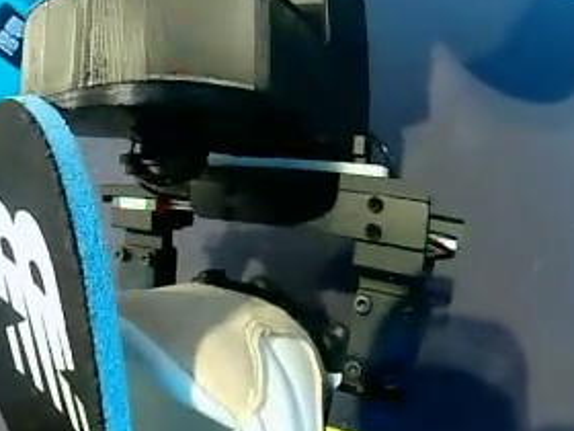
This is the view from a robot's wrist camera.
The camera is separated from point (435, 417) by 6.8 in.
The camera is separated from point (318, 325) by 8.2 in.
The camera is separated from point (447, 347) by 7.3 in.
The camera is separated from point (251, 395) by 4.0 in.
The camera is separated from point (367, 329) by 4.9 in.
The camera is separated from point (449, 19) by 10.7 in.
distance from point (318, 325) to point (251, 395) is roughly 4.2 in
